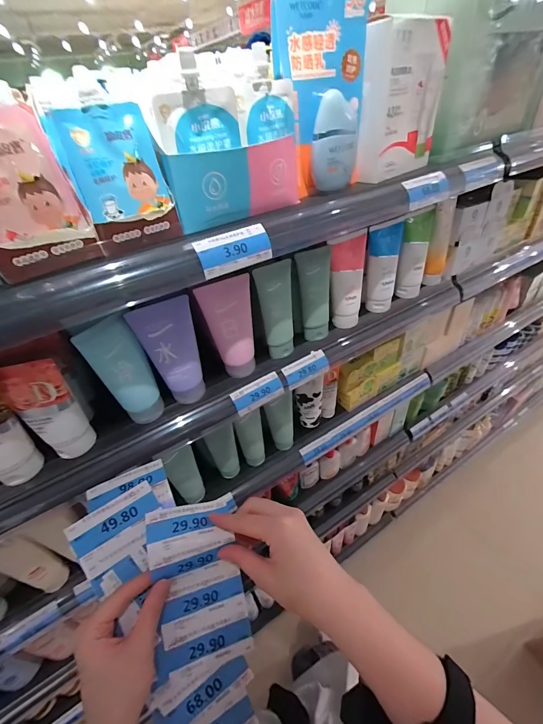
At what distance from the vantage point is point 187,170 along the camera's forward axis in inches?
11.40

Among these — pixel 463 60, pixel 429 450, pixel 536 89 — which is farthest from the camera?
pixel 429 450

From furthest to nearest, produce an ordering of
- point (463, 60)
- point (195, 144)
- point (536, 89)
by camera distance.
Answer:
point (536, 89)
point (463, 60)
point (195, 144)

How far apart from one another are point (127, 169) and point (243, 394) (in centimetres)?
30.1

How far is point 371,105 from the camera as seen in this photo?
368 millimetres

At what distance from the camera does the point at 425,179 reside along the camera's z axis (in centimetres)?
42.3

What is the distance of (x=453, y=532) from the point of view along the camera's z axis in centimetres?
140.9

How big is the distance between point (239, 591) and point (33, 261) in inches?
14.21

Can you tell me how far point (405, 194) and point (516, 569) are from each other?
163.7 centimetres

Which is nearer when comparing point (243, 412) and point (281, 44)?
point (281, 44)

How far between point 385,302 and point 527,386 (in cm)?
133.9

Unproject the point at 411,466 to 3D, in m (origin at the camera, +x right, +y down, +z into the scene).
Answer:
(0.523, 0.390, 1.162)

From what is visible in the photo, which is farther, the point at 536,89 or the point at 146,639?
the point at 536,89

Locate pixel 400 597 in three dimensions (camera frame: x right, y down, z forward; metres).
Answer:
(0.528, 0.967, 1.276)

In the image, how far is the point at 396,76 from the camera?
353mm

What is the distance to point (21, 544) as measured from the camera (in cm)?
43.8

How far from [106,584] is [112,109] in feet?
1.389

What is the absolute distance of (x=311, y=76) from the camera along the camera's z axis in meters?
0.328

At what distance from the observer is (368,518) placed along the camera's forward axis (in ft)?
3.804

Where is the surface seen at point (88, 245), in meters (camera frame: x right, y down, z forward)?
(-0.167, -0.107, 0.284)

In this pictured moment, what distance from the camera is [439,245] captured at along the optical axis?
0.587 metres

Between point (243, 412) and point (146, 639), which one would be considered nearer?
point (146, 639)

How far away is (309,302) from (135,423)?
12.25 inches
